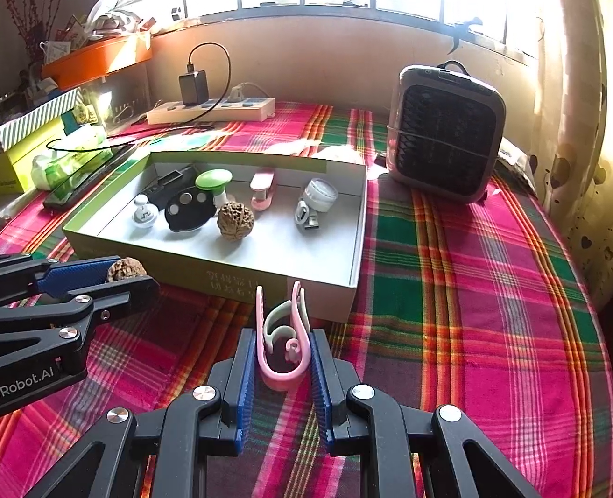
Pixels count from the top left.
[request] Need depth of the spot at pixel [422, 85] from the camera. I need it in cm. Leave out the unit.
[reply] 22.0
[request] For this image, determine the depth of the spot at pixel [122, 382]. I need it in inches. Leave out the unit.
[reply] 5.3
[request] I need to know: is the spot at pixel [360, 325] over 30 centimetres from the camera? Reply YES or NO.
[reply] NO
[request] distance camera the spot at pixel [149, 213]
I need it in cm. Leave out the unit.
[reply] 22.6
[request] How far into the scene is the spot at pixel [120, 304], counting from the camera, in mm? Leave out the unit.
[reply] 108
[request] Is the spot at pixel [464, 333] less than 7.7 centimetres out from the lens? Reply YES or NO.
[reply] NO
